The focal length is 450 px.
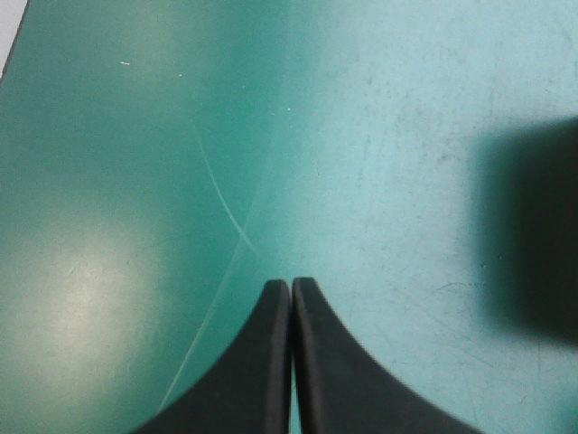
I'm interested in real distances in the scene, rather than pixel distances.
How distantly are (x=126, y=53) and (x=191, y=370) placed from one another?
0.217 metres

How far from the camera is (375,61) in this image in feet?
1.068

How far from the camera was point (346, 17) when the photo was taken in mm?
330

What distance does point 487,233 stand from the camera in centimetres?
31.1

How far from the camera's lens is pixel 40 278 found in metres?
0.285

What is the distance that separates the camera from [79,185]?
0.973 ft

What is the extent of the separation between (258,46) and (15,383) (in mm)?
268

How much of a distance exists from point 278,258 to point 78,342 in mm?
135

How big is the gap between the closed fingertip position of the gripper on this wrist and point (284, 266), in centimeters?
17.7

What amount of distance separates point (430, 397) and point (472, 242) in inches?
4.15

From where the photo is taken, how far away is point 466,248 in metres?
0.308

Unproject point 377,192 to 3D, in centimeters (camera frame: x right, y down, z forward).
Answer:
(6.4, -0.2, 31.0)

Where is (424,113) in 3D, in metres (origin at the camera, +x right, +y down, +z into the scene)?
(0.099, -0.058, 0.322)

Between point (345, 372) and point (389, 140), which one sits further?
point (389, 140)

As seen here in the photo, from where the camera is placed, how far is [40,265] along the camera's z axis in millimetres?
286

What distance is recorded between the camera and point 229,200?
0.992 ft

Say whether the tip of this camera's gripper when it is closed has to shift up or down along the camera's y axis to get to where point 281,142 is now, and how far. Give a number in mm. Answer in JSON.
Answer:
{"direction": "up", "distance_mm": 68}

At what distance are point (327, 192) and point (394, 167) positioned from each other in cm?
5.1

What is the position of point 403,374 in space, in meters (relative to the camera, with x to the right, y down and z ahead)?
(0.076, 0.116, 0.291)

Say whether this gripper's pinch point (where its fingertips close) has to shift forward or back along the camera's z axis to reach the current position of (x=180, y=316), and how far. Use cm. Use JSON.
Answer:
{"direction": "forward", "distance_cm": 16.6}

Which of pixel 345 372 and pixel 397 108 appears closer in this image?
pixel 345 372

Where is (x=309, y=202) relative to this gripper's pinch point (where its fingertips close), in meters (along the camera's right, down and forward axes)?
(0.015, -0.027, 0.185)

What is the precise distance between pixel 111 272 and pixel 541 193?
11.72 inches

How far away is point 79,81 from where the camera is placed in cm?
30.9
